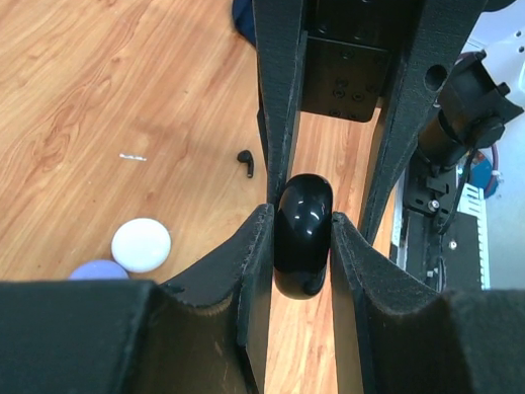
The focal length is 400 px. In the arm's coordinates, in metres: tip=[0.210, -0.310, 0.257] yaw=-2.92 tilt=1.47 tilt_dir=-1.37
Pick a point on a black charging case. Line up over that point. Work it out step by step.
Black charging case: at (303, 235)
Where the gripper would land: (300, 215)
Gap right in the picture ≈ -0.002 m
Gap up in the picture ≈ -0.012 m
Picture right, in the arm's axes = (cos(yaw), sin(yaw)) = (cos(-2.92), sin(-2.92)) = (-0.976, -0.220)
Picture up, in the arm's axes = (-sin(yaw), cos(yaw)) = (0.220, -0.976)
Move = gap right · picture right + gap up · picture up = -0.002 · (-0.976, -0.220) + (-0.012) · (0.220, -0.976) = (-0.001, 0.012) m
Target = tip + move = (0.210, -0.310) + (-0.001, 0.012) = (0.209, -0.298) m
Distance to move = √((-0.001)² + 0.012²) = 0.012 m
Lined up before the move (within 0.02 m)? 0.012 < 0.02, so yes
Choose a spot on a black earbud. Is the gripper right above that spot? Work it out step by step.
Black earbud: at (247, 162)
Where the gripper would land: (300, 215)
Gap right in the picture ≈ -0.003 m
Gap up in the picture ≈ 0.183 m
Picture right, in the arm's axes = (cos(yaw), sin(yaw)) = (cos(-2.92), sin(-2.92)) = (-0.976, -0.220)
Picture up, in the arm's axes = (-sin(yaw), cos(yaw)) = (0.220, -0.976)
Move = gap right · picture right + gap up · picture up = -0.003 · (-0.976, -0.220) + 0.183 · (0.220, -0.976) = (0.043, -0.178) m
Target = tip + move = (0.210, -0.310) + (0.043, -0.178) = (0.253, -0.488) m
Distance to move = √(0.043² + (-0.178)²) = 0.183 m
Lined up (within 0.02 m)? 0.183 ≥ 0.02, so no
